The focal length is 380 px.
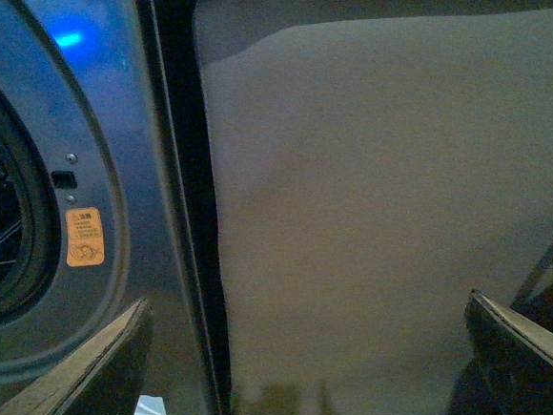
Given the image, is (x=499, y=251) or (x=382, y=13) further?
(x=499, y=251)

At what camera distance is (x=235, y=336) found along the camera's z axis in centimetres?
43.3

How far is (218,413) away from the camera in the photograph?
484 millimetres

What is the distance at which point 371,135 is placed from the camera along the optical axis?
0.971ft

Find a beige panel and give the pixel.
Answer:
(393,224)

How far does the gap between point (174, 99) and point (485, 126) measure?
0.24m

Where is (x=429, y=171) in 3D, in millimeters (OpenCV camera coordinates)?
(124, -29, 311)

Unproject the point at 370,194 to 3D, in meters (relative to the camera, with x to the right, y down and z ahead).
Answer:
(0.079, -0.011, 0.323)

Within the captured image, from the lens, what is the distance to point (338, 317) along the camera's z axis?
15.99 inches

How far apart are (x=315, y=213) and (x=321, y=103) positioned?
97 millimetres

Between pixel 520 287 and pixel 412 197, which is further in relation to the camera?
pixel 520 287

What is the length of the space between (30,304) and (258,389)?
0.29 meters

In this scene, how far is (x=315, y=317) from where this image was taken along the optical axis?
408 mm

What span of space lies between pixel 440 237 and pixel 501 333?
10.95 inches

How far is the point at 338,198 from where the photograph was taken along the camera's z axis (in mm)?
326

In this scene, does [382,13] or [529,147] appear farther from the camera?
[529,147]

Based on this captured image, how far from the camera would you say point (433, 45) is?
26.1 centimetres

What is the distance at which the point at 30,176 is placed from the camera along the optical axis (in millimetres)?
308
